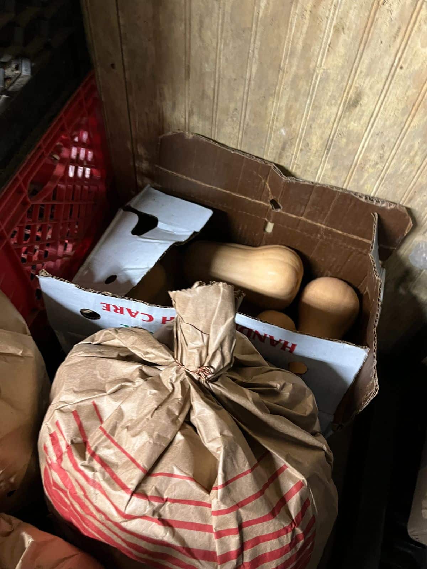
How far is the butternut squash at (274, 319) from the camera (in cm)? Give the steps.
Opposite edges: (257, 316), (295, 328)
Actual size ~ 9.6 cm
Size in pixels = sqrt((295 - 257)**2 + (328 - 316)**2) = 40 px
Focal length ~ 410 px
Distance = focal length * actual size / size in pixels = 410 * 9.6 / 40 = 98.4 cm
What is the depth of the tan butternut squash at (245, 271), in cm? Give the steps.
Opposite edges: (183, 272), (302, 279)
Actual size ~ 29.7 cm
Size in pixels = sqrt((302 - 183)**2 + (279 - 272)**2) = 119 px
Distance = focal length * actual size / size in pixels = 410 * 29.7 / 119 = 102.3 cm
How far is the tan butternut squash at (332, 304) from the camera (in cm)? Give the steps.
Opposite edges: (329, 276), (329, 339)
Actual size ~ 14.8 cm
Size in pixels = 339 - 276 = 63 px
Distance = focal length * actual size / size in pixels = 410 * 14.8 / 63 = 96.3 cm
